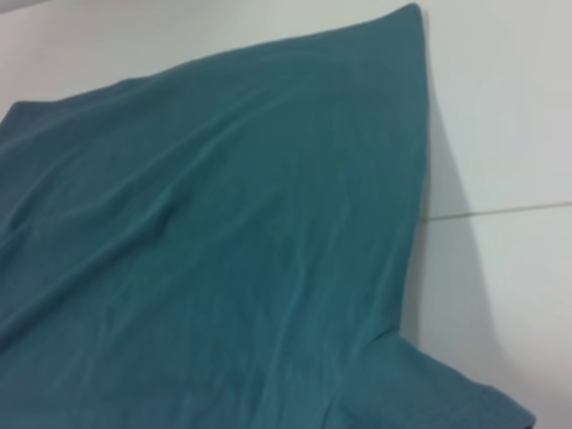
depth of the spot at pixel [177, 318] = 0.396 m
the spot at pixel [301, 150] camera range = 0.485 m
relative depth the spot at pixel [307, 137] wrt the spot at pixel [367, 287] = 0.130 m
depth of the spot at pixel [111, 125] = 0.610 m
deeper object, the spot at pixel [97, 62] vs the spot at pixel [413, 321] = the spot at pixel [97, 62]
